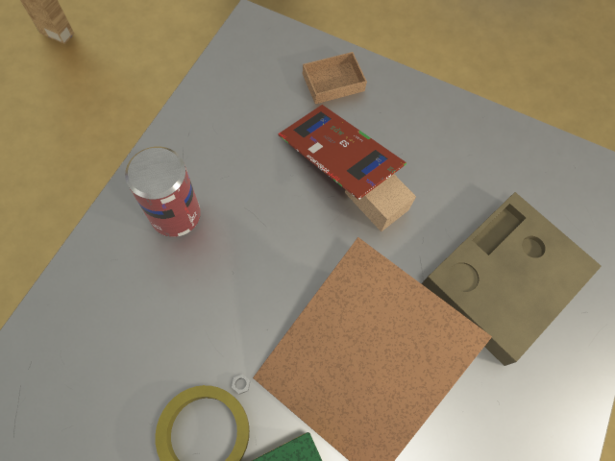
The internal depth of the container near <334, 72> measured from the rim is 0.020 m.
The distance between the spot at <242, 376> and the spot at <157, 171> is 0.254 m.
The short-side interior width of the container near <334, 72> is 0.054 m.
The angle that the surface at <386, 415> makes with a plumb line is 67 deg.
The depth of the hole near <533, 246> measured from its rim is 0.010 m.
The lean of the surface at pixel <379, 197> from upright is 90 deg.
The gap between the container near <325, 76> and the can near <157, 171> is 0.227 m.
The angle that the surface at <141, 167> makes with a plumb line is 90 deg.
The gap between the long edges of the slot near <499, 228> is 0.028 m.
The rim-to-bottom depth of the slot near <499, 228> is 0.015 m.
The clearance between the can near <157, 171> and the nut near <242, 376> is 0.194 m.
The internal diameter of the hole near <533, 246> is 0.030 m.
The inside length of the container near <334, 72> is 0.075 m.
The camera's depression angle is 68 deg.
